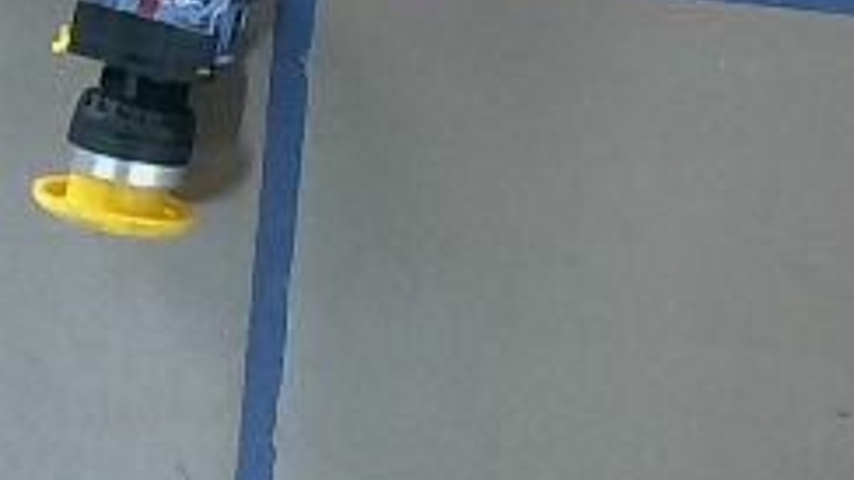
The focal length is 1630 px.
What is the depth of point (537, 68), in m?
0.409
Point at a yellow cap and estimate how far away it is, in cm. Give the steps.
Position in the image: (152, 215)
Edge pixels: (31, 192), (189, 222)
Size in the image = sqrt((189 - 31)^2 + (222 - 192)^2) = 161 px
Real size: about 3.7 cm
Depth = focal length * real size / size in the image = 1630 * 3.7 / 161 = 37.5 cm
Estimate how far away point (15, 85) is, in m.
0.414
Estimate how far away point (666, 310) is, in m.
0.415
